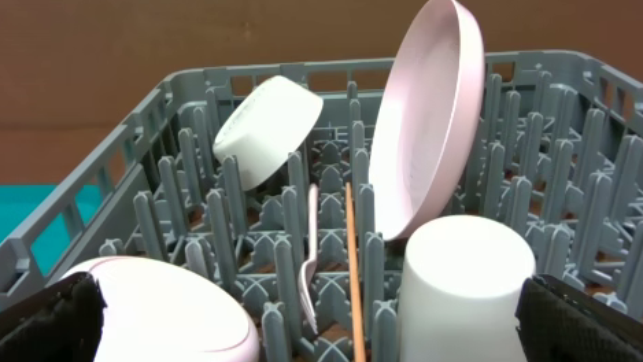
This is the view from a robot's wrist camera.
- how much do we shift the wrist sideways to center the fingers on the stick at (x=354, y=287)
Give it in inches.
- The lateral shift required before the jaws line up with the stick at (x=354, y=287) is 1.2in right.
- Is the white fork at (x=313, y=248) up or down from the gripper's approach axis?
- In the gripper's own frame, the vertical direction toward the white fork at (x=313, y=248) is down.
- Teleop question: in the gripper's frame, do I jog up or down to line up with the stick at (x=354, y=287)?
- For pointing at the stick at (x=354, y=287), the required vertical shift in the tool frame is down.
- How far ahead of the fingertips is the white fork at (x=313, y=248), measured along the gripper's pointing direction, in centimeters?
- Counting only the direction the gripper points, the white fork at (x=313, y=248) is ahead of the jaw tips by 20.0cm.
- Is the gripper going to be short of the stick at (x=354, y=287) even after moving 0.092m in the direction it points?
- Yes.
